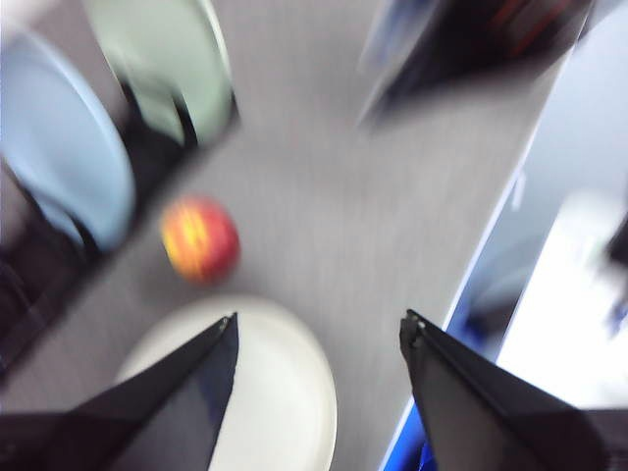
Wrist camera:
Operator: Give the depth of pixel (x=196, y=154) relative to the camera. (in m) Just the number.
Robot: 0.561
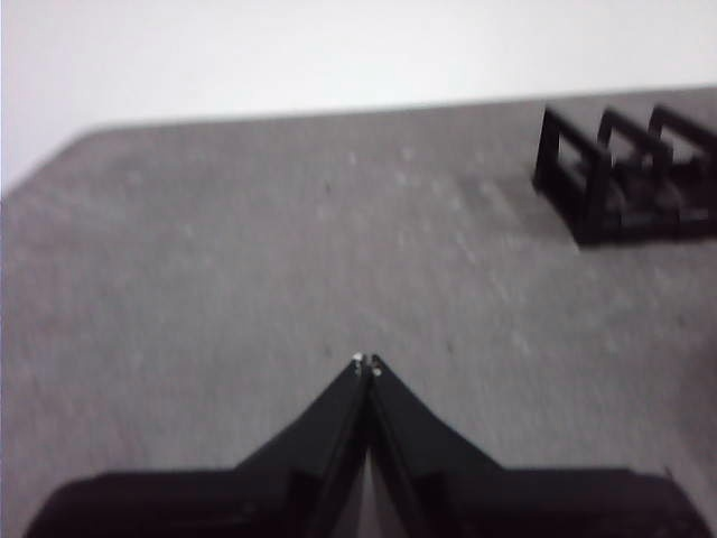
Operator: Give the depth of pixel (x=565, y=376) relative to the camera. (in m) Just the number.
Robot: 0.282
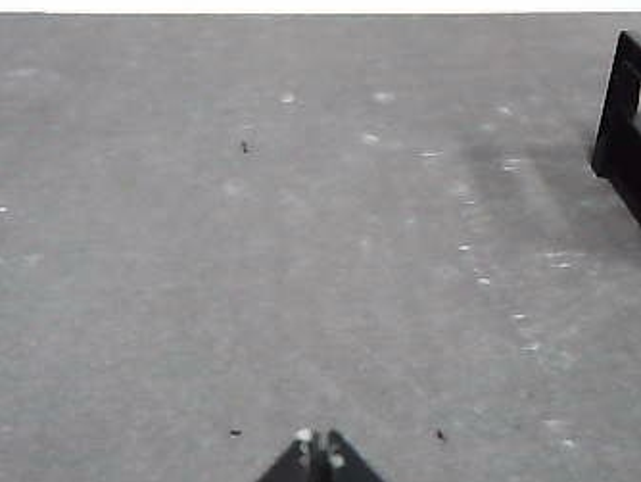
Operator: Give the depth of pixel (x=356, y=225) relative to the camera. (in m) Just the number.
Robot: 0.431
